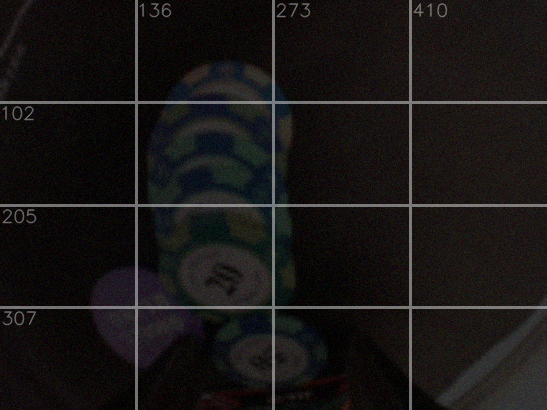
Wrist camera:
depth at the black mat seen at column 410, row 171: 3.3 in
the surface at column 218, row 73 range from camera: 3.1 in
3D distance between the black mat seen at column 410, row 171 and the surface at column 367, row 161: 0.6 in
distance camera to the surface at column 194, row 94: 3.1 in
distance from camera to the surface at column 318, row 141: 3.3 in
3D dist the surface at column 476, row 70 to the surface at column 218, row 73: 3.4 in
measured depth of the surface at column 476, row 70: 3.0 in
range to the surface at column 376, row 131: 3.2 in
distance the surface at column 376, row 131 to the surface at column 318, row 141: 0.7 in
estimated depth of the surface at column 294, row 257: 3.5 in
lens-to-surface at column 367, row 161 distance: 3.3 in
